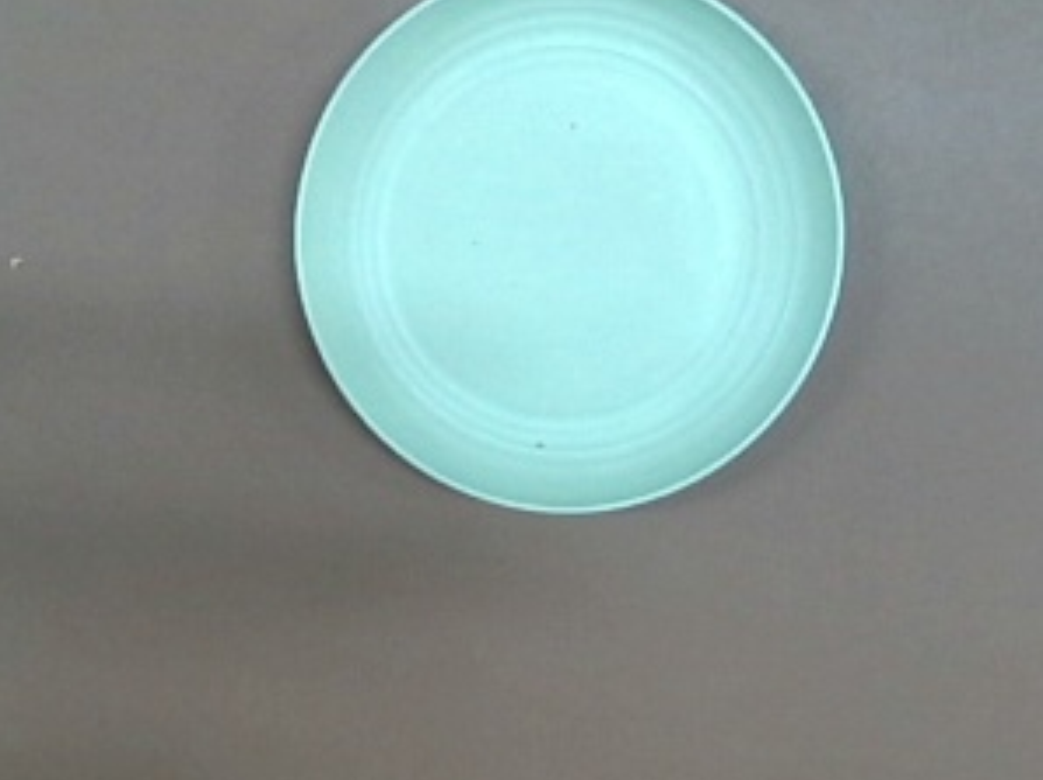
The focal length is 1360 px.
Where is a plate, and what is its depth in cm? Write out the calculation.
Location: (572, 190)
Endpoints: (295, 236), (841, 236)
Size in the image = 841 - 295 = 546 px
Real size ≈ 23.0 cm
Depth = focal length × real size / size in the image = 1360 × 23.0 / 546 = 57.3 cm
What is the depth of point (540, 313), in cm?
58.7
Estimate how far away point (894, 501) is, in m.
0.609
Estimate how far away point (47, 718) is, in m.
0.628
